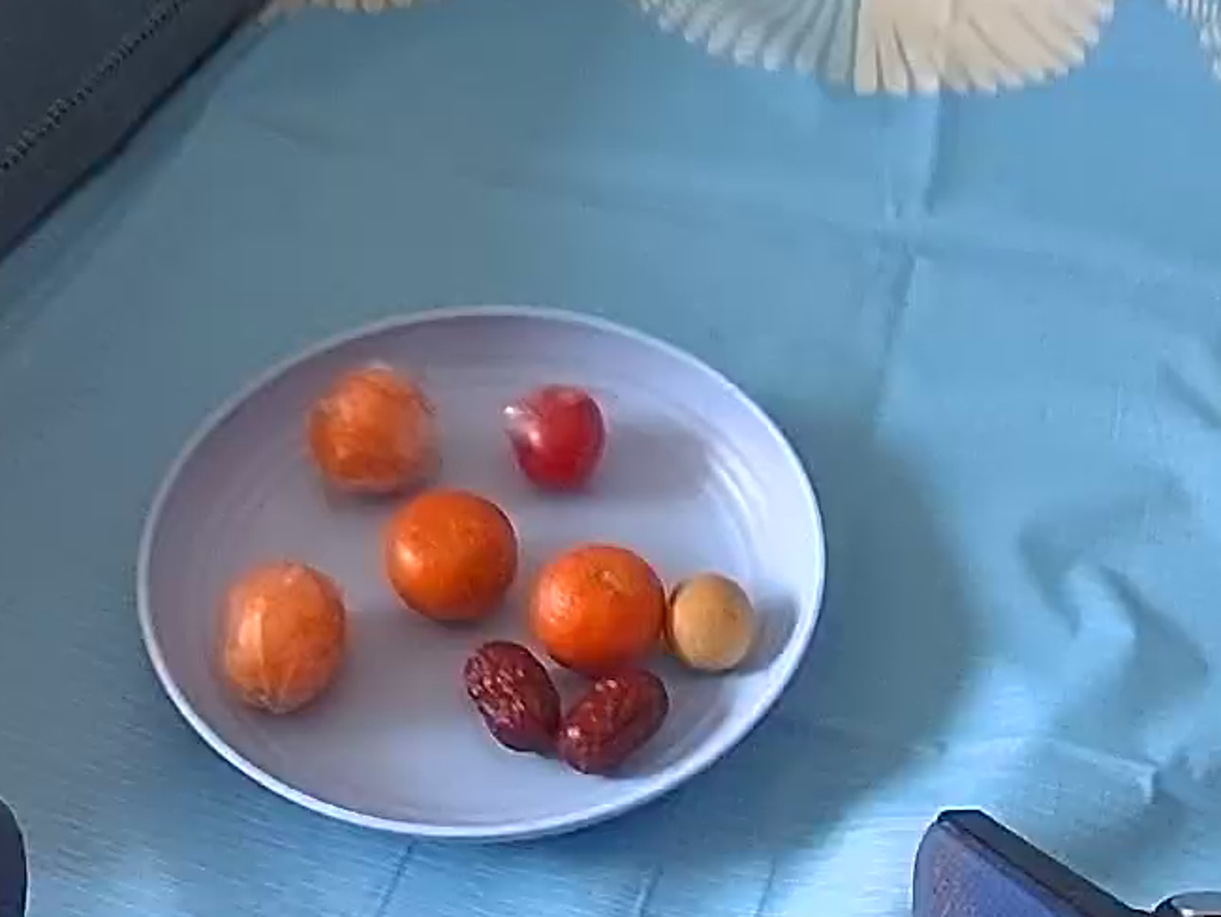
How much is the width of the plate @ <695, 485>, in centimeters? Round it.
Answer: 19
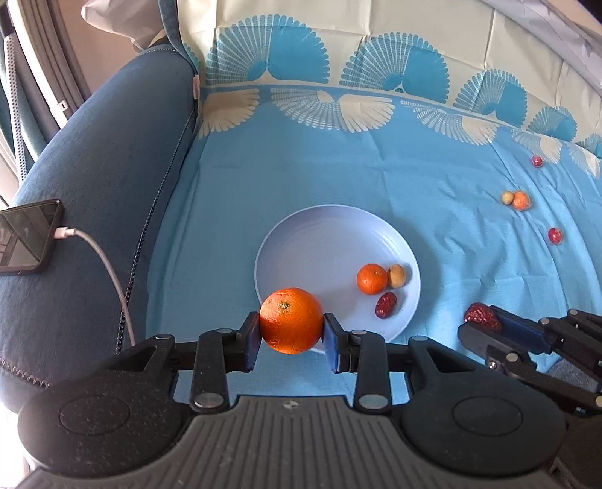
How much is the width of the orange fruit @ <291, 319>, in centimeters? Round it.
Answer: 3
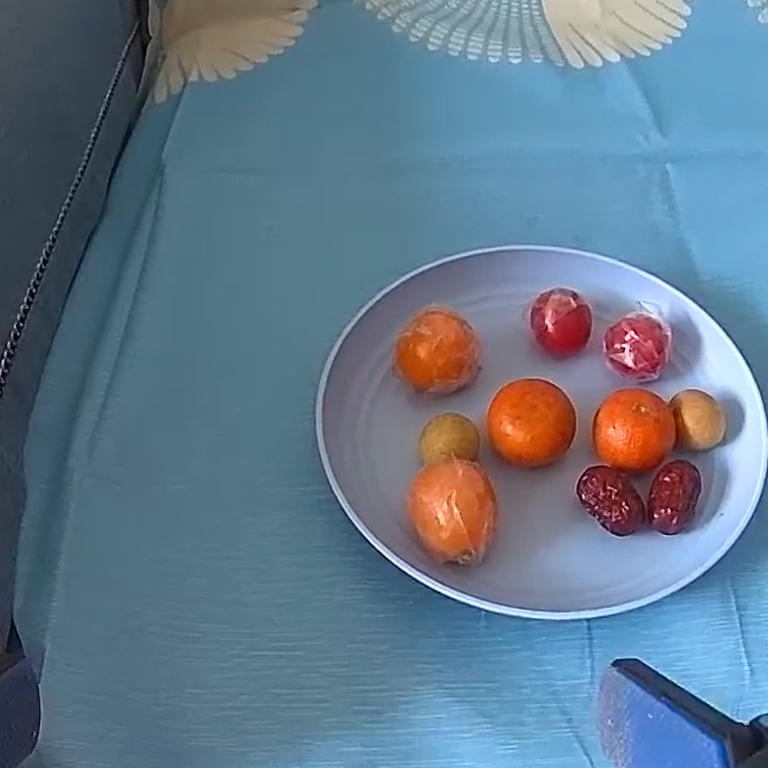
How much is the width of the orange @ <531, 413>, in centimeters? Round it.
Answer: 4
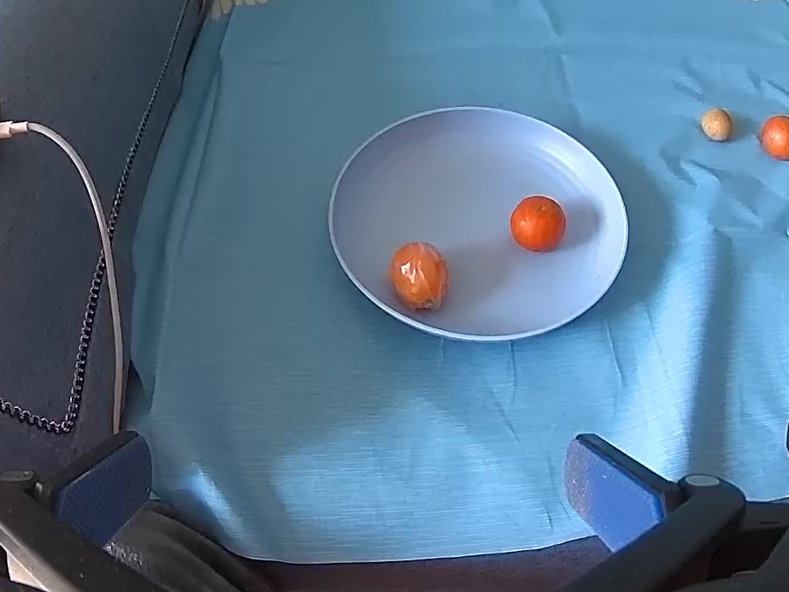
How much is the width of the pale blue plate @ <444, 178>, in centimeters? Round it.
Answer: 20
